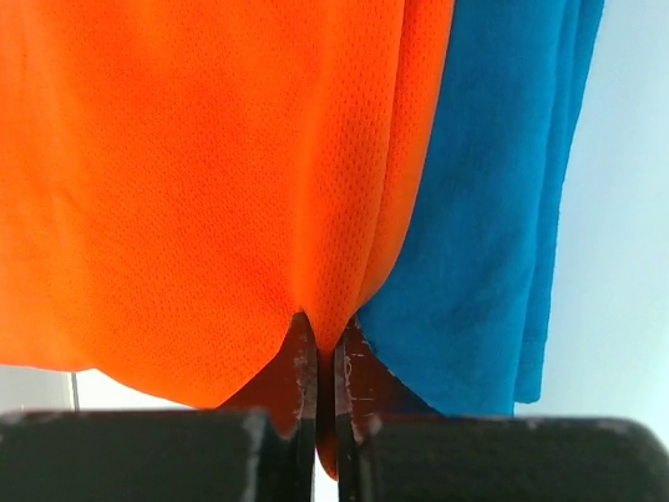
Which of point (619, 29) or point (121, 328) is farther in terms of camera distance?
point (121, 328)

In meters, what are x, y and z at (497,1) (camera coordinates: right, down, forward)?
(0.040, -0.061, 0.121)

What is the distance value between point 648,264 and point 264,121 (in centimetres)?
11.4

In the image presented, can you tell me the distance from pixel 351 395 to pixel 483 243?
0.067 meters

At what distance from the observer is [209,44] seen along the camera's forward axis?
0.138 m

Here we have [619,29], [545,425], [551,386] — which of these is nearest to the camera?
[545,425]

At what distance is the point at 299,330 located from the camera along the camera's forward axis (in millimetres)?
124

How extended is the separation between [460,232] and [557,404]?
0.221 feet

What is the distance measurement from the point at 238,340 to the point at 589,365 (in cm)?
10.8

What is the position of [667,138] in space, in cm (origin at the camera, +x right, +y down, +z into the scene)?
(8.7, -2.9, 12.7)

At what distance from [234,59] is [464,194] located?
0.074 m

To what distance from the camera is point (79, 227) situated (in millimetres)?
164

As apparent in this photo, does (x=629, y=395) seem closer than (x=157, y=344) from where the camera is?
Yes

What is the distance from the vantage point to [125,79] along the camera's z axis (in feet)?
0.490

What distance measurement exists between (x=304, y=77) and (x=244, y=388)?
8.1cm

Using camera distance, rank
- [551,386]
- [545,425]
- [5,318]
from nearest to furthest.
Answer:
[545,425]
[551,386]
[5,318]

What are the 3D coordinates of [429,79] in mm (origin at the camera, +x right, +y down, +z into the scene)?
(23, -43, 122)

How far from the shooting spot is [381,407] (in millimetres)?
79

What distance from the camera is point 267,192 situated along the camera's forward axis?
141 mm

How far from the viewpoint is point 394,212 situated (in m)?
0.129

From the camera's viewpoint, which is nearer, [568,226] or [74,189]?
[568,226]

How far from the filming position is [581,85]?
127 millimetres

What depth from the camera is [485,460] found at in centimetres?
3.2
